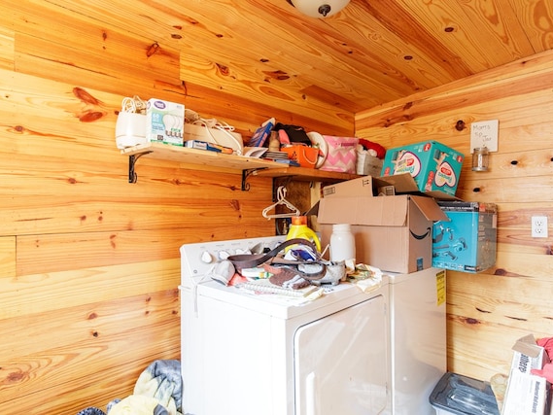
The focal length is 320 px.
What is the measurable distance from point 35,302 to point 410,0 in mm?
1755

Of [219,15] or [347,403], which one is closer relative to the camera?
[347,403]

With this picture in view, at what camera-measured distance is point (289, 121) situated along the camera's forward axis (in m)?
1.97

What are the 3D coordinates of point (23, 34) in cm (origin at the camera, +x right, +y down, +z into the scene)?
(-89, -61, 113)

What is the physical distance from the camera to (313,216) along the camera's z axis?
206 centimetres

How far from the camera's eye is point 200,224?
5.14 feet

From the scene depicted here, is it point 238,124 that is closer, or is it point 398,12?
point 398,12

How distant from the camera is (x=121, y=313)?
4.35 feet

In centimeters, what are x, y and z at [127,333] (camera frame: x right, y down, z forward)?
(-62, 53, 134)

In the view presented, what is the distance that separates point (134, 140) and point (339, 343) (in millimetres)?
1067

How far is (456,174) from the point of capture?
168cm

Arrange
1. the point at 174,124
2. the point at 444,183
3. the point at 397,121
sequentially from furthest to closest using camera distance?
the point at 397,121 > the point at 444,183 > the point at 174,124

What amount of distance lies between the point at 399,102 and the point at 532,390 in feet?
5.65

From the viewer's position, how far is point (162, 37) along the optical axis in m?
1.42

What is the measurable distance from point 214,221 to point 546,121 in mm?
1744

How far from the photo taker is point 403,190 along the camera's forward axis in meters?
1.59

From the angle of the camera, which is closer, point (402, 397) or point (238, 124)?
point (402, 397)

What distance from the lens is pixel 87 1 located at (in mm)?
1188

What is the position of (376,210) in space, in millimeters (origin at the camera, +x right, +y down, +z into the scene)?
(455, 13, 1445)

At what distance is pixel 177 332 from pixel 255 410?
628 mm

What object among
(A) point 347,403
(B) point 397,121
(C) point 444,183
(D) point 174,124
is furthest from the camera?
(B) point 397,121

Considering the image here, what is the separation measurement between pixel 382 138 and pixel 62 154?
190cm

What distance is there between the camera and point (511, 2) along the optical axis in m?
1.20
